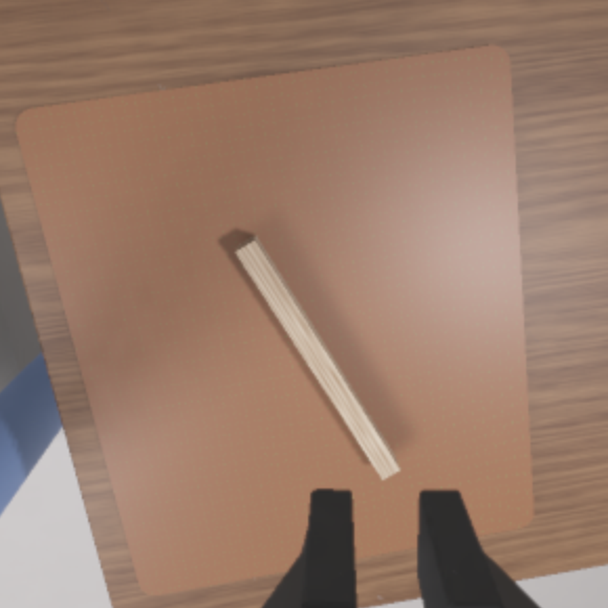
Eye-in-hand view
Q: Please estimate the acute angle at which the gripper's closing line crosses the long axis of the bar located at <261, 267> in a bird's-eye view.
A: 60 degrees
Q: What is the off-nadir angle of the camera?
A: 16 degrees
